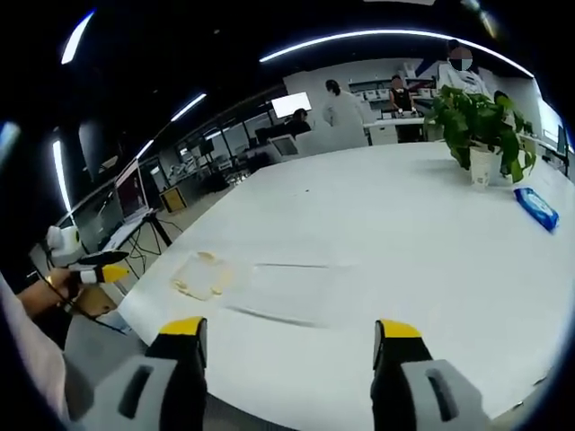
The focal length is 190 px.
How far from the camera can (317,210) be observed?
486 millimetres

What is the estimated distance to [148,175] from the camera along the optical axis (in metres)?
4.366

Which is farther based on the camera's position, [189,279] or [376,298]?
[189,279]

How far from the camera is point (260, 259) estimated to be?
1.259 ft

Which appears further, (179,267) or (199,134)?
(199,134)

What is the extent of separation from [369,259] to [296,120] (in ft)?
7.711

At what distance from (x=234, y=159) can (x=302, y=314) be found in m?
4.966

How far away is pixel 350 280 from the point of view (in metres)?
0.266

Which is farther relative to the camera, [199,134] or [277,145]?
[199,134]

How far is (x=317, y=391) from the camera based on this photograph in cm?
14.6

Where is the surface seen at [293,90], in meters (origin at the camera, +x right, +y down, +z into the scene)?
(0.111, -3.545, 3.840)

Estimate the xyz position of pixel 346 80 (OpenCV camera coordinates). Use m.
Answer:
(1.370, -3.580, 3.316)

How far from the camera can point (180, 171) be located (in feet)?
14.901

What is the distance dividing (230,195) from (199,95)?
13.216 feet

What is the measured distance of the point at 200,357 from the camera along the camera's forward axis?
0.073 metres

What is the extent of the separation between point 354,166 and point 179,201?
473.7 centimetres

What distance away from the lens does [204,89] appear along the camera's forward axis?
3.243 meters

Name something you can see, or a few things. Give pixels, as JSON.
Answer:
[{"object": "pale sleeve", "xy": [22, 346]}]
